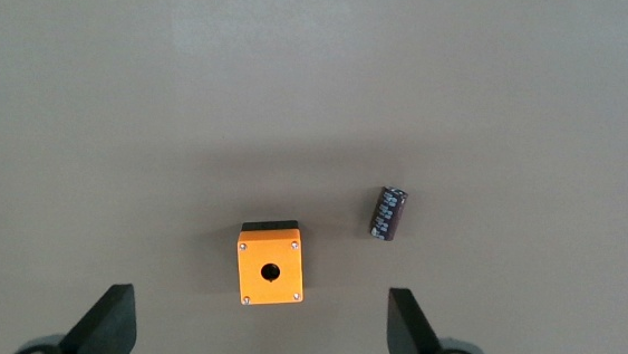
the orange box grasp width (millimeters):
73
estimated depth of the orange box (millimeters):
491
